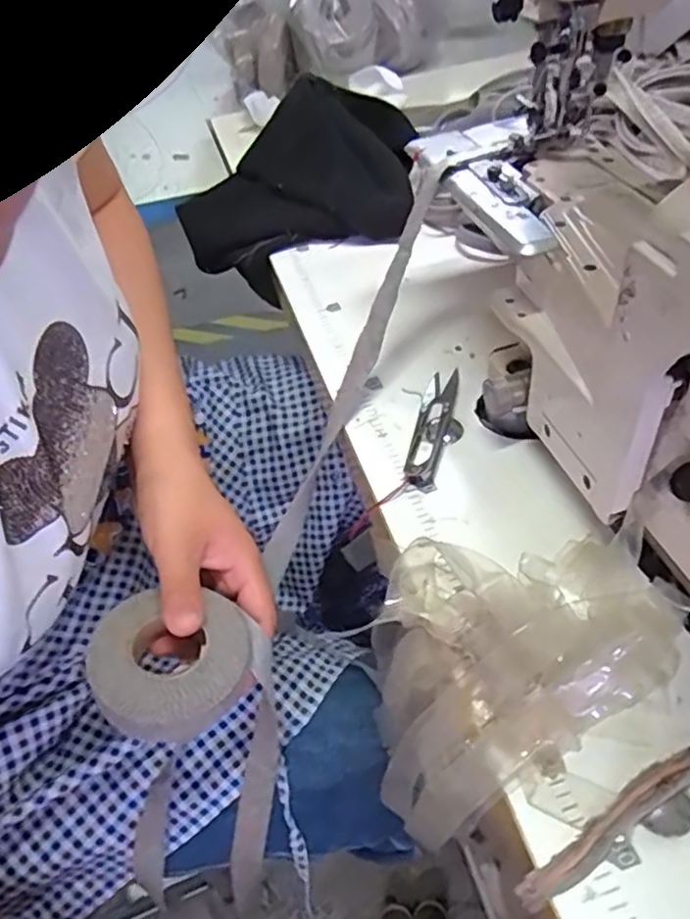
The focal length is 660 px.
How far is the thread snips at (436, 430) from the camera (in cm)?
42.3
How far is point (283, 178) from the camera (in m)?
0.582
